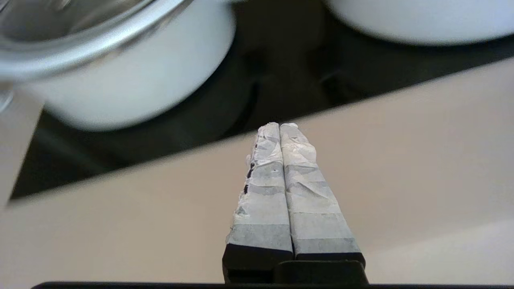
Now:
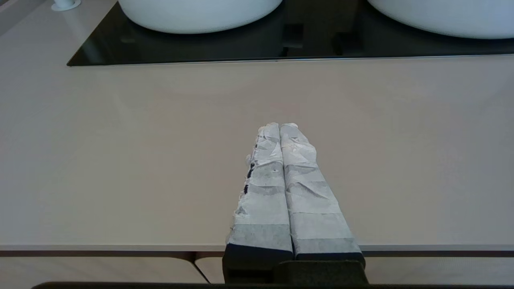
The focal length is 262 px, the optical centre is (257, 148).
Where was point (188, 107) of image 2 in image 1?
[153, 233]
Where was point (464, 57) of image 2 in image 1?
[474, 70]
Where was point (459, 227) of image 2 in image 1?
out of view
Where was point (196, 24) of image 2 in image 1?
[140, 103]
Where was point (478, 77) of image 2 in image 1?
[498, 101]
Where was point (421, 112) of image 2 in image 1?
[436, 178]
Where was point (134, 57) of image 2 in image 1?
[81, 164]
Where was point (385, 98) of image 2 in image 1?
[387, 163]
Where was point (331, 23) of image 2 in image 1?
[299, 53]
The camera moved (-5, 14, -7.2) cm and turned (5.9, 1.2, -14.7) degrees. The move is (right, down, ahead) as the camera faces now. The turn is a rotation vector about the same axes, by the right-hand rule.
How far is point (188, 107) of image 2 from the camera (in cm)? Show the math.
Match in image 1: (153, 233)
Lens distortion: small
Corrected for the turn = (153, 233) rotated by (-5.9, -1.2, 14.7) degrees = (120, 233)
Disparity in y = 233 - 107 = 126 px
Pixels from centre = 233 - 148 = 85 px
Depth = (focal length * move down - pixels from centre * move ahead) / disparity = (262 * 14 - 85 * (-7.2)) / 126 = (3668 - (-612)) / 126 = 4280 / 126 = 34.0 cm
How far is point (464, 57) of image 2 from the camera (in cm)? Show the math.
Match in image 1: (474, 70)
Lens distortion: small
Corrected for the turn = (474, 70) rotated by (-5.9, -1.2, 14.7) degrees = (471, 154)
Disparity in y = 154 - 57 = 97 px
Pixels from centre = 154 - 148 = 6 px
Depth = (focal length * move down - pixels from centre * move ahead) / disparity = (262 * 14 - 6 * (-7.2)) / 97 = (3668 - (-43.2)) / 97 = 3711.2 / 97 = 38.3 cm
